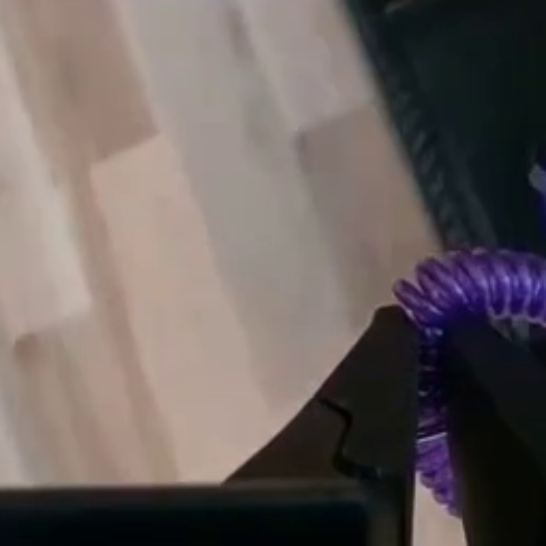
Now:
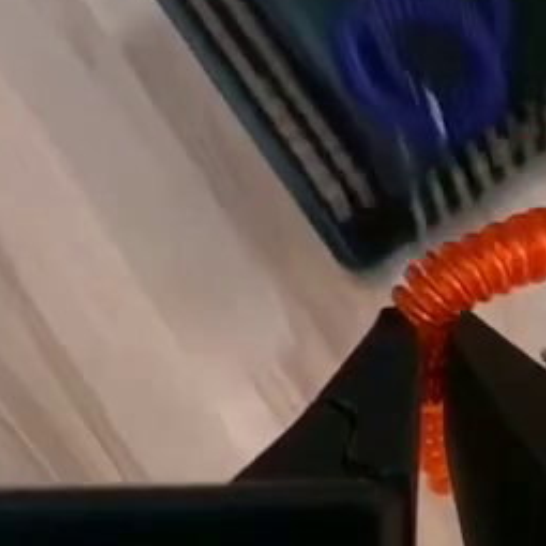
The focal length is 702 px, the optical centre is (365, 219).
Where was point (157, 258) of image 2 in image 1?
[274, 349]
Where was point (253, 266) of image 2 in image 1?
hidden
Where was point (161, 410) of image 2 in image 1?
hidden
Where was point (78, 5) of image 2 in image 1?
[262, 93]
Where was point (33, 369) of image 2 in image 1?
[117, 428]
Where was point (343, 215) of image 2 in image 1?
hidden
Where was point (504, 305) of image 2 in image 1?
out of view
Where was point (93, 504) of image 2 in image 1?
on the gripper
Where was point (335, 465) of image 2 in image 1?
on the gripper
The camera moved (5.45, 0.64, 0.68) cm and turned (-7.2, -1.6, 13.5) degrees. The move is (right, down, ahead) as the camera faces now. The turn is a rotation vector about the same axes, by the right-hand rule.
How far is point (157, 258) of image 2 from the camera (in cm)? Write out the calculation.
In image 1: (274, 349)
Lens distortion: small
With the camera's turn undone = (274, 349) rotated by (7.2, 1.6, -13.5) degrees = (317, 275)
Shift in x = 317 - 157 = 160 px
Pixels from centre = 317 - 365 = -48 px
Depth = (focal length · move right - pixels from centre · move ahead) / shift = (702 · 5.45 - (-48) · 0.68) / 160 = (3825.9 - (-32.64)) / 160 = 3858.54 / 160 = 24.1 cm
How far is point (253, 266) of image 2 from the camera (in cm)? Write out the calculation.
In image 1: hidden, so can't triangulate
Estimated depth ≈ 23.6 cm
